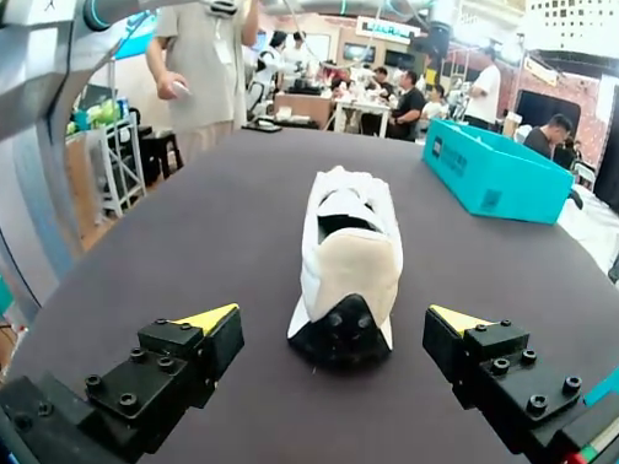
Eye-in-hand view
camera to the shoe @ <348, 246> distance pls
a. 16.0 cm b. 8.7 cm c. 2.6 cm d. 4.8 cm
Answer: a. 16.0 cm
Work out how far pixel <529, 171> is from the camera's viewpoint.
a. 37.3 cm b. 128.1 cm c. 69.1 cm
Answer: a. 37.3 cm
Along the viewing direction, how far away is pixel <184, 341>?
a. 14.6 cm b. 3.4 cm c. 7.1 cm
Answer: c. 7.1 cm
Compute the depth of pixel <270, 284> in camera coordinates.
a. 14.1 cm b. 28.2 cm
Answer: b. 28.2 cm
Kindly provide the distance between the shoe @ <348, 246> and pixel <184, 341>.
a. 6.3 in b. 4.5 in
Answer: b. 4.5 in
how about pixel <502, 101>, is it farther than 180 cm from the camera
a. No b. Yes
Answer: b. Yes
